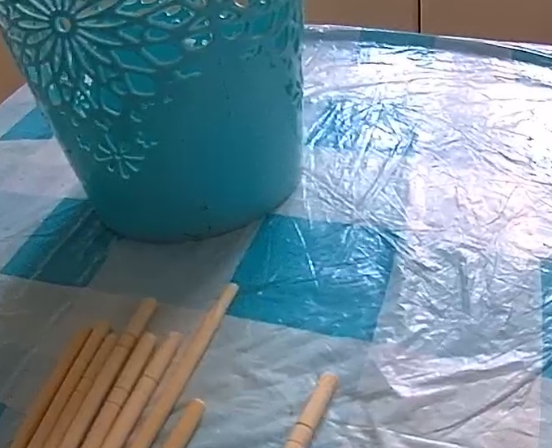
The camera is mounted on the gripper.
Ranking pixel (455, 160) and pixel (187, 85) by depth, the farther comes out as pixel (455, 160).
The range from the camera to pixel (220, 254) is 7.5 inches.
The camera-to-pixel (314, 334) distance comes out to 6.1 inches.
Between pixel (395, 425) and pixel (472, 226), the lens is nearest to pixel (395, 425).
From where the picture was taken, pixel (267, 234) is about 7.8 inches away.
